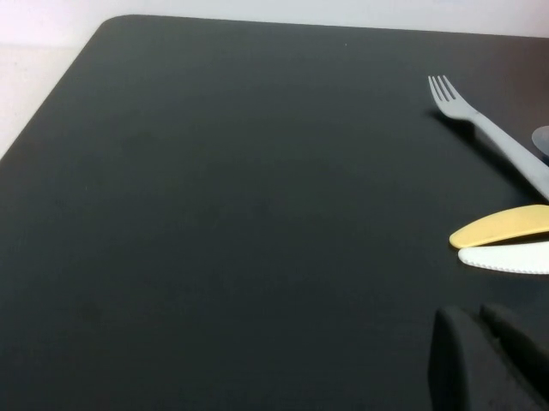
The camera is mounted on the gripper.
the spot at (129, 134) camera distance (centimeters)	39
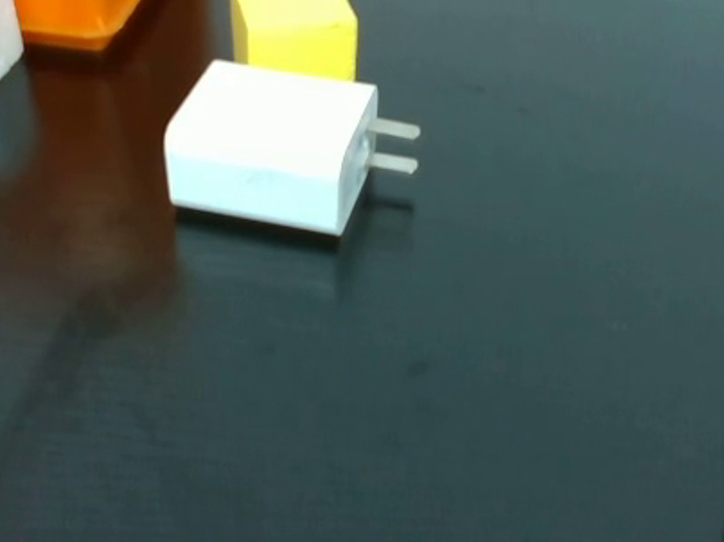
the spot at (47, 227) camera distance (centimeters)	34
